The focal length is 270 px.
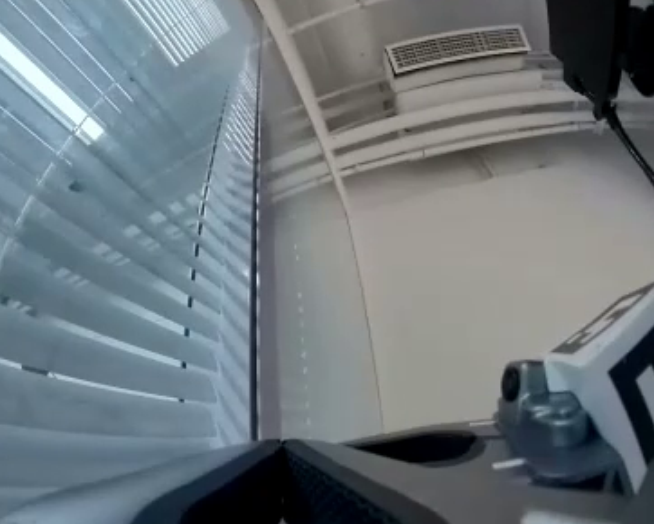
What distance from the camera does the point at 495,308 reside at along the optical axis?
141.4 cm

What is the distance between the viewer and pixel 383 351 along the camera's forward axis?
140.0 cm

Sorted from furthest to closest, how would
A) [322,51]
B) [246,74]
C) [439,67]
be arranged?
[322,51], [439,67], [246,74]

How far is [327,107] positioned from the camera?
1.969m

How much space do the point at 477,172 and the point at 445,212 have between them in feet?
1.692

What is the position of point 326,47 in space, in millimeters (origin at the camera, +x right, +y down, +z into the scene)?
(51, -1555, 1765)

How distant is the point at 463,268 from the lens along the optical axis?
1588mm

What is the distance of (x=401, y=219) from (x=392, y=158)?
0.413 metres

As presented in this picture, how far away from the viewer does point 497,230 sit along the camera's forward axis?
1.687 metres

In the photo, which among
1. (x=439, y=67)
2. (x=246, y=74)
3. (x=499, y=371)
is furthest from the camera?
(x=439, y=67)

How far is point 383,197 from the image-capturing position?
2.036 meters

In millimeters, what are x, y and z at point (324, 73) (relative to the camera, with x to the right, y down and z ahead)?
(26, -1436, 1911)

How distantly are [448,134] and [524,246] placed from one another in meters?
0.834

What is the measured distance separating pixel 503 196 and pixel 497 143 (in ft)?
2.108

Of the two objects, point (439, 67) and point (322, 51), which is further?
point (322, 51)

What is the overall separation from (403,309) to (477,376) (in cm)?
52.0

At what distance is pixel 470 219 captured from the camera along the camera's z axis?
5.815 feet

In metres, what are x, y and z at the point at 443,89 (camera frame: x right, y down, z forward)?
(0.749, -1.074, 1.573)

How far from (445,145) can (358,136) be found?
60.6cm

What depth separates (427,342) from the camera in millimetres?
1389

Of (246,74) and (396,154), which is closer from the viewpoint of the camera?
(246,74)

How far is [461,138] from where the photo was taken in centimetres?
171.7
